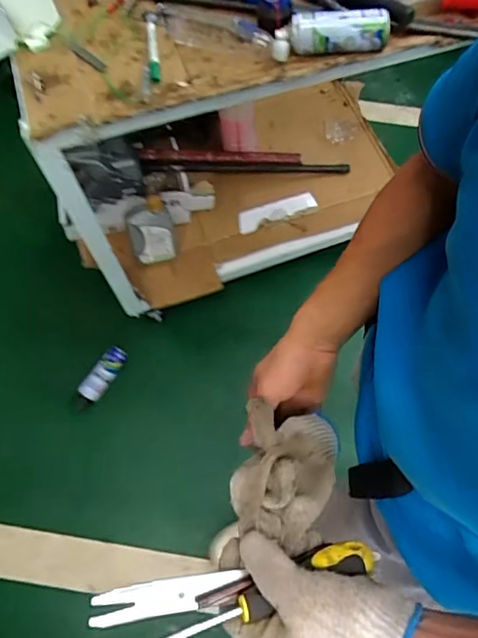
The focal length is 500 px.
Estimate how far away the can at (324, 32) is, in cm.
84.8
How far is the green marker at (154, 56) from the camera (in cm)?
85.2
